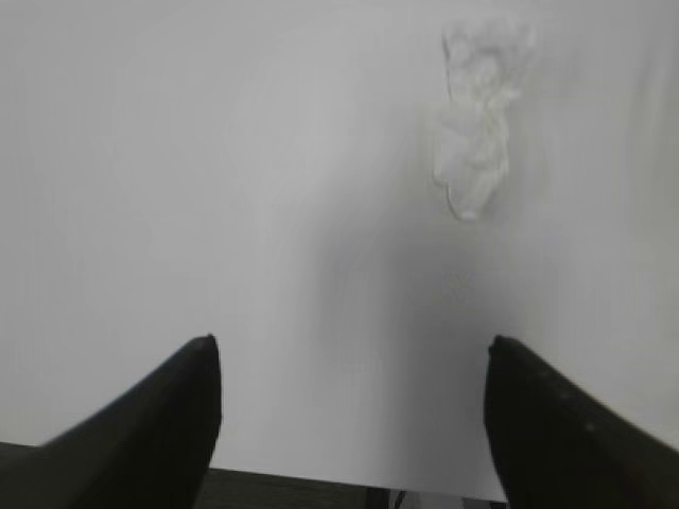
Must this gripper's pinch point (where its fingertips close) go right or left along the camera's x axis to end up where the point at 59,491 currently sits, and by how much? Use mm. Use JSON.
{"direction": "left", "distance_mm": 36}

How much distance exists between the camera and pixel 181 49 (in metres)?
0.291

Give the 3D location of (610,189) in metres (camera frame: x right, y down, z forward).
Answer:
(0.143, -0.027, 0.280)

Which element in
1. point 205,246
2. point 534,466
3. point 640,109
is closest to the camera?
point 534,466

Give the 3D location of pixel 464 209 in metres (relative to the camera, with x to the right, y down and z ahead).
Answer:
(0.067, -0.017, 0.289)

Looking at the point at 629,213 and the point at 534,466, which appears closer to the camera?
the point at 534,466

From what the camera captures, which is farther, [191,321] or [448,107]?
[191,321]

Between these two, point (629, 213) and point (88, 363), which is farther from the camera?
point (88, 363)

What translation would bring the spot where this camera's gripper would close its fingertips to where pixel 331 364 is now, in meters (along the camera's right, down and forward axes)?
(-0.009, 0.042, 0.193)

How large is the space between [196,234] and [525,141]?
19.3 cm

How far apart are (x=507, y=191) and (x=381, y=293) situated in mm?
90

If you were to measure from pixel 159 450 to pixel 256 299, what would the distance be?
0.738ft

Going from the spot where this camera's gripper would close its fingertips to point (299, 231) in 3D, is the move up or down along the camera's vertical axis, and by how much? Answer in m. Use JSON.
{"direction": "up", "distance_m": 0.037}

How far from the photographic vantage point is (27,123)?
1.009 ft

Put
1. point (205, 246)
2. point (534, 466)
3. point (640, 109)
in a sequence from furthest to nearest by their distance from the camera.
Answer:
point (205, 246)
point (640, 109)
point (534, 466)

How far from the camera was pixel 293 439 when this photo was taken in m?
0.323

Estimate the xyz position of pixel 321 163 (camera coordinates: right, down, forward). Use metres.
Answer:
(-0.012, -0.043, 0.294)

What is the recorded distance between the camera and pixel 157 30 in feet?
0.955

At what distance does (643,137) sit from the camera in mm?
274

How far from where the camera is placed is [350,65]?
28.3 centimetres

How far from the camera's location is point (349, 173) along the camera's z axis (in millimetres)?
293

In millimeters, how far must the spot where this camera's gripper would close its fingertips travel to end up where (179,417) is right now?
40

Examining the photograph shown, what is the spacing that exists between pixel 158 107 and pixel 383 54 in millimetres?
130

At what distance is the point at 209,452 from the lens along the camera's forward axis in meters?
0.113

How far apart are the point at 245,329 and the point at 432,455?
136 mm

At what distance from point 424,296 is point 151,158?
0.178 meters

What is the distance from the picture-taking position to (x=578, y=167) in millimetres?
280
